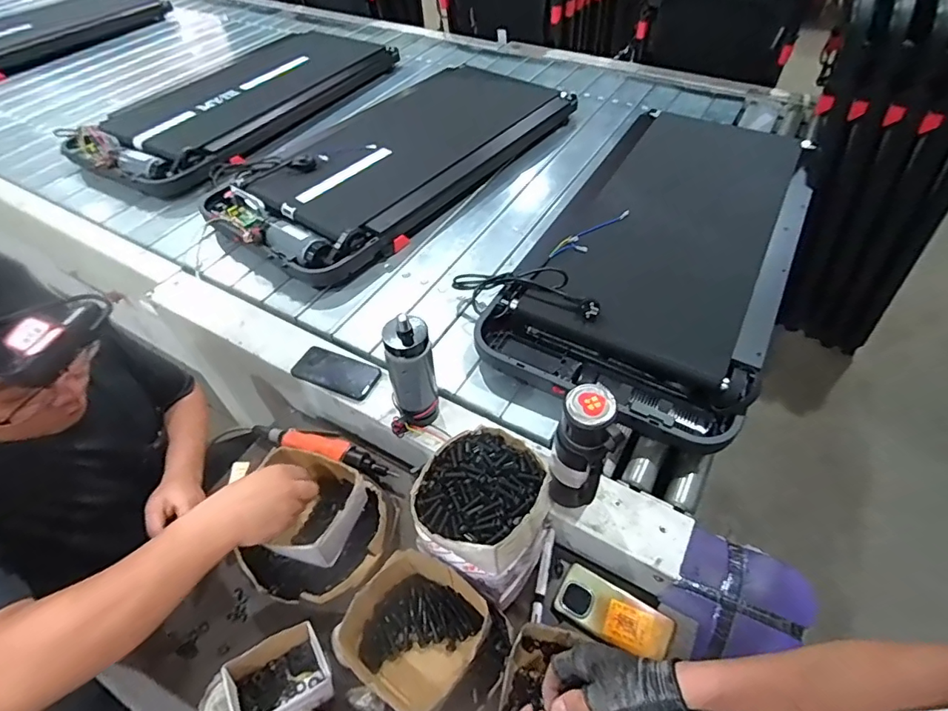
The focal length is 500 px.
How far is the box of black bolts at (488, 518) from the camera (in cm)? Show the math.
Opposite edges: (422, 467), (541, 553)
Real span across the line of sight ≈ 19.7 cm
Span in pixels = √((541 - 422)² + (553 - 467)²) = 147 px
Depth = focal length · real span / span in pixels = 500 · 19.7 / 147 = 67.0 cm
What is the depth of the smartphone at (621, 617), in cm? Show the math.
Opposite edges: (560, 585), (668, 648)
Real span across the line of sight ≈ 18.3 cm
Span in pixels = √((668 - 560)² + (648 - 585)²) = 125 px
Depth = focal length · real span / span in pixels = 500 · 18.3 / 125 = 73.2 cm
